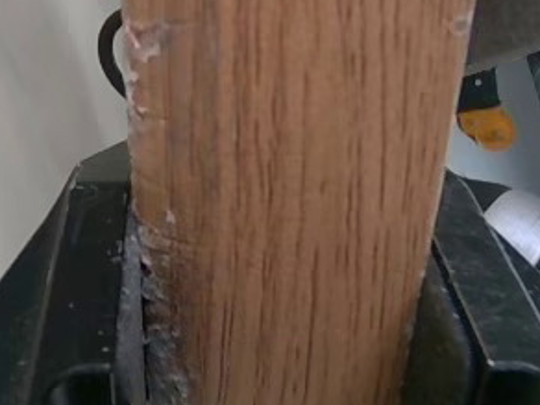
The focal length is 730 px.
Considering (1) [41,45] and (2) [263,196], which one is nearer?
(2) [263,196]

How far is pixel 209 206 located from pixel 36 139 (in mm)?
226

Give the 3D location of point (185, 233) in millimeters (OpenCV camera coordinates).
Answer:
(-8, 3, 66)

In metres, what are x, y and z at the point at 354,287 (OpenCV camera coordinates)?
(0.007, 0.008, 0.069)

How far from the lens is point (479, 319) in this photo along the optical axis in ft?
0.22

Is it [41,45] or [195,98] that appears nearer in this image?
[195,98]

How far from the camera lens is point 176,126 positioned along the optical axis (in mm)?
60

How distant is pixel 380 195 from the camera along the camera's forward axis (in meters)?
0.06

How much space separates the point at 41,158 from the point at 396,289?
0.752 feet

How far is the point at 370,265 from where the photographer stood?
6.8cm

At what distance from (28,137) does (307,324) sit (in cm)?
22.0

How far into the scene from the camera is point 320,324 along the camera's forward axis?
71mm

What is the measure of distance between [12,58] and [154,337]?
0.22 metres

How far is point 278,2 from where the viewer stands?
2.19 inches

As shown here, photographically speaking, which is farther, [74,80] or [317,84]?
[74,80]

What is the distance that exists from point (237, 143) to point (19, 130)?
21.9 cm

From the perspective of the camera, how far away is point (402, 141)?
62mm

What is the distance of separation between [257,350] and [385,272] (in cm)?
1.5

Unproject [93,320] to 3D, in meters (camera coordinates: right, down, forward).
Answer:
(-0.015, 0.010, 0.064)

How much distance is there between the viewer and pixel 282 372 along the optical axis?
0.245 feet

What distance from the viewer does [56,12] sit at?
31.0 cm
